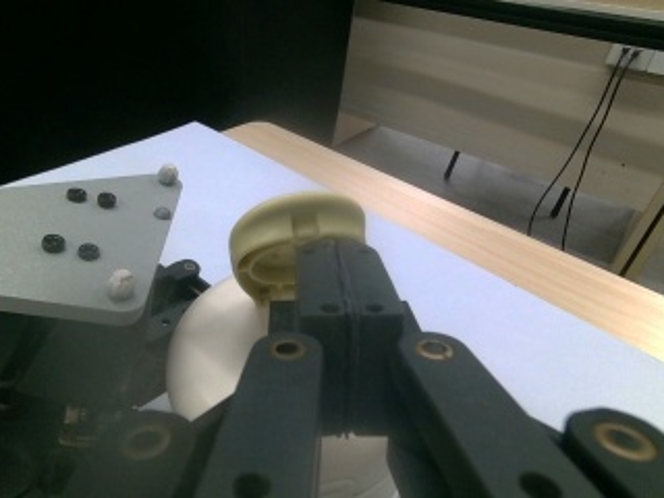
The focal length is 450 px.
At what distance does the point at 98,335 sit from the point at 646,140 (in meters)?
1.437

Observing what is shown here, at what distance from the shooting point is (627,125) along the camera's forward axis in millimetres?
1226

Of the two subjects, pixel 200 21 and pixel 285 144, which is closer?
pixel 285 144

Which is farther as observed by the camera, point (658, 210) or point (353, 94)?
point (353, 94)

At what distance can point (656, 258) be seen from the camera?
159.5cm

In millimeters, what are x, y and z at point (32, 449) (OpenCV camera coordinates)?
(-72, 48, 102)

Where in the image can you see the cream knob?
[289,235]

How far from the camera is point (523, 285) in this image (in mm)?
378

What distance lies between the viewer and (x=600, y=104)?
1.223m

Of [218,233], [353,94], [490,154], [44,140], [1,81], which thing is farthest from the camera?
[353,94]

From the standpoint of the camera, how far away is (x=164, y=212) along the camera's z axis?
113 mm

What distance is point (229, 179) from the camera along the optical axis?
430 millimetres

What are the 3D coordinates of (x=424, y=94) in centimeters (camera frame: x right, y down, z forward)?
(29.5, -50.0, 148.7)

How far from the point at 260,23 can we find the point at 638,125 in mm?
979

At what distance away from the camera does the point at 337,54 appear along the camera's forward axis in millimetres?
1331

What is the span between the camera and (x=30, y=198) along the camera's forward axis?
9.9 centimetres

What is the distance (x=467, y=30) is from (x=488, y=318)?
4.050 ft

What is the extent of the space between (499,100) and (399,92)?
1.064ft
